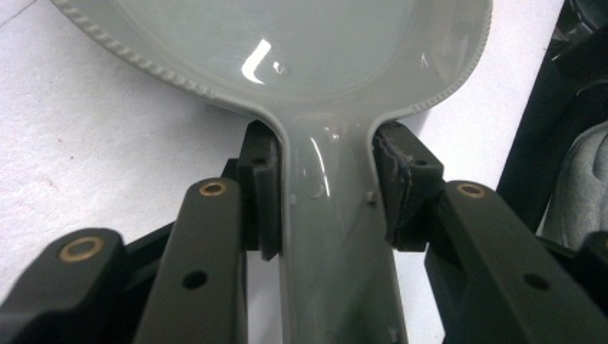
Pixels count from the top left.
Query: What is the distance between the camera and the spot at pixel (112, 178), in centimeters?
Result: 10.2 cm
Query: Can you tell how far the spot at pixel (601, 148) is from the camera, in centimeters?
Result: 28.0 cm
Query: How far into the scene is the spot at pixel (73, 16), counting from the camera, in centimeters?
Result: 8.0 cm
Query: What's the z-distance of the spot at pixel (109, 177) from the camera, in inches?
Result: 4.0 in
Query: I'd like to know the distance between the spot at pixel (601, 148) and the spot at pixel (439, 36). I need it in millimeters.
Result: 253 mm
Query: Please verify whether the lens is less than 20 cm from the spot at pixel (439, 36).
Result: yep
